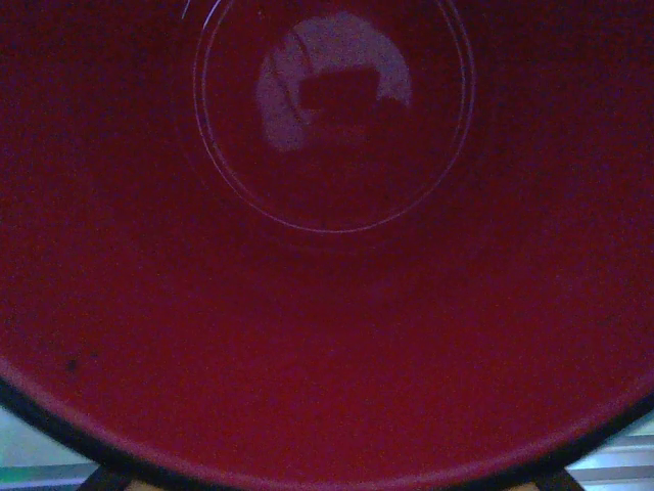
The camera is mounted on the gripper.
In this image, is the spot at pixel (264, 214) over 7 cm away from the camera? Yes
